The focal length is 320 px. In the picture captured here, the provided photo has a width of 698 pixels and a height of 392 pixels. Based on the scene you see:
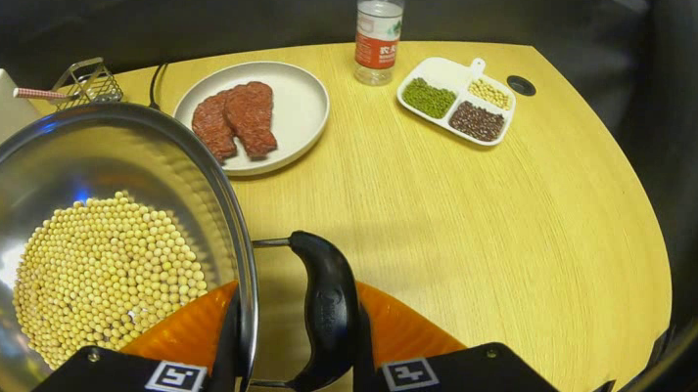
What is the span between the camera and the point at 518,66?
0.488m

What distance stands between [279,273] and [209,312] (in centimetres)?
18.3

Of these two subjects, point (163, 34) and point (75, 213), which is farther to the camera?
point (163, 34)

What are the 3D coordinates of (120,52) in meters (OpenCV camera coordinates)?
(-0.399, -0.286, 0.393)

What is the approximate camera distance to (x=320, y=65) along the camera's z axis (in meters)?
0.457

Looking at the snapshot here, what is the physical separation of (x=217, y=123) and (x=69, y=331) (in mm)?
313

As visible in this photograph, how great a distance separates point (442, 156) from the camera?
1.207ft

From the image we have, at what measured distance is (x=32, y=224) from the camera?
14.9 centimetres

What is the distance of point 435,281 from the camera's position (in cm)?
28.8

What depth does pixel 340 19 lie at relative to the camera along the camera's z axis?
1.478 feet

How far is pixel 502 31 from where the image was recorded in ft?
1.624

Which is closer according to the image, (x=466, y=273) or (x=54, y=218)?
(x=54, y=218)

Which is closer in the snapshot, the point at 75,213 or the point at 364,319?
the point at 364,319

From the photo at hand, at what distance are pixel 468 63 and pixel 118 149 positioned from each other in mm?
537

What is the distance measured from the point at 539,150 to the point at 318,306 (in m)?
0.396

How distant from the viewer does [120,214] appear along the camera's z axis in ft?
0.561

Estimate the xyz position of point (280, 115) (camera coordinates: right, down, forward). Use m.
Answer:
(-0.088, -0.118, 0.388)

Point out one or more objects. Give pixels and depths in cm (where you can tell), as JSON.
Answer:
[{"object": "divided bean dish", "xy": [457, 100], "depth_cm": 39.6}, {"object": "pot", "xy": [70, 168], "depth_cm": 16.1}, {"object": "water bottle", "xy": [378, 19]}, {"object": "plate", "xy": [300, 110], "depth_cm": 39.1}]
